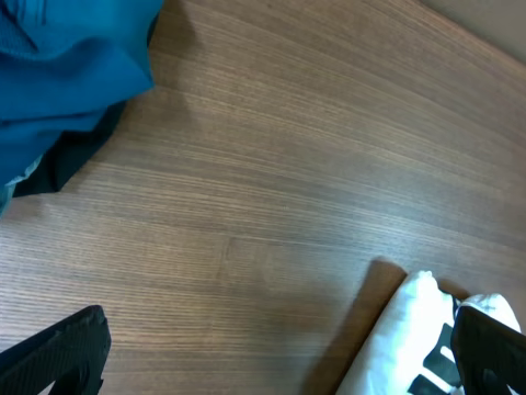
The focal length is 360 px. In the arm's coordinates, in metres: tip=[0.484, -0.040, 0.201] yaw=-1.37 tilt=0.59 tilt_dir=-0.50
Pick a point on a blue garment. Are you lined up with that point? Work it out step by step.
Blue garment: pixel (39, 60)
Where the gripper would land: (179, 234)
Error right in the picture: about -0.075 m
Error up in the picture: about 0.094 m
Picture right, in the arm's axes = (cos(yaw), sin(yaw)) = (cos(-1.37), sin(-1.37)) = (0.199, -0.980)
Picture up, in the arm's axes = (-sin(yaw), cos(yaw)) = (0.980, 0.199)
Move = error right * picture right + error up * picture up = -0.075 * (0.199, -0.980) + 0.094 * (0.980, 0.199) = (0.077, 0.092) m
New position = tip + move = (0.484, -0.040) + (0.077, 0.092) = (0.561, 0.052) m
Length of the move = sqrt(0.077^2 + 0.092^2) = 0.120 m
Lined up (within 0.02 m)? 0.120 >= 0.02, so no
